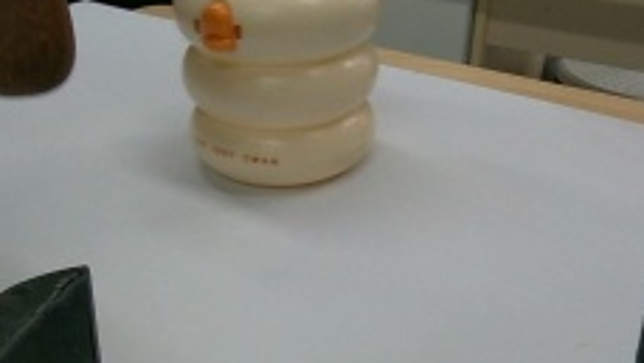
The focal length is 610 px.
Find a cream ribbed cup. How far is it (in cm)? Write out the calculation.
Location: (282, 66)
Edge pixels: (184, 70), (378, 70)
Span in the image = 378 - 184 = 194 px
Actual span ≈ 9.8 cm
Depth = focal length · actual span / span in the image = 610 · 9.8 / 194 = 30.8 cm
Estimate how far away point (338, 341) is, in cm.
23.2
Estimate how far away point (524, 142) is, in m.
0.369
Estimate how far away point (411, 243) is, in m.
0.285
